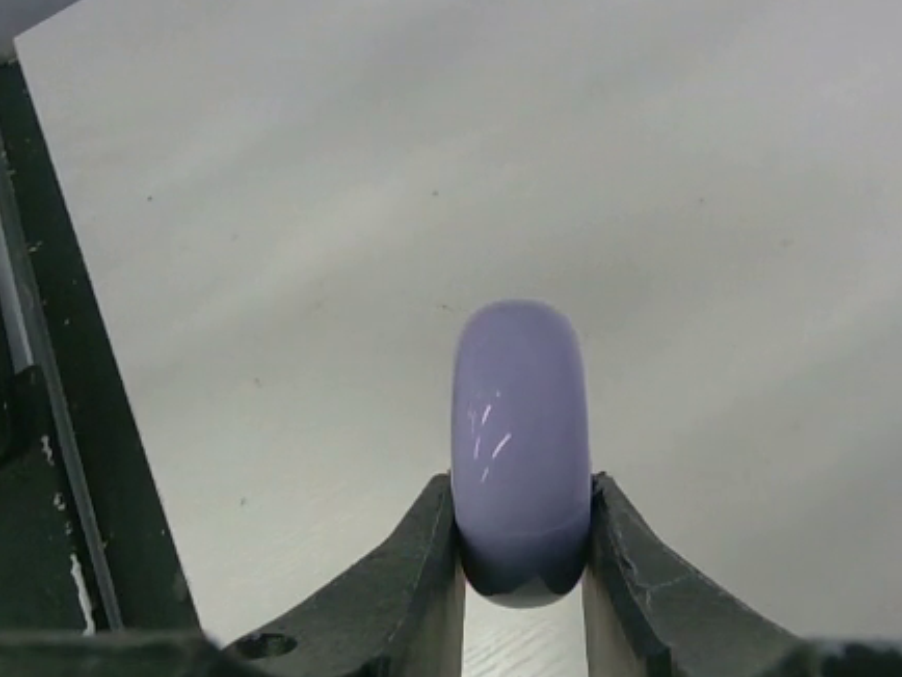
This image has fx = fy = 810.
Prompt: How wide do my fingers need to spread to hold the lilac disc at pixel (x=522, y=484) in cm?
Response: About 2.0 centimetres across.

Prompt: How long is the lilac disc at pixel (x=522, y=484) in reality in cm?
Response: close to 4.7 centimetres

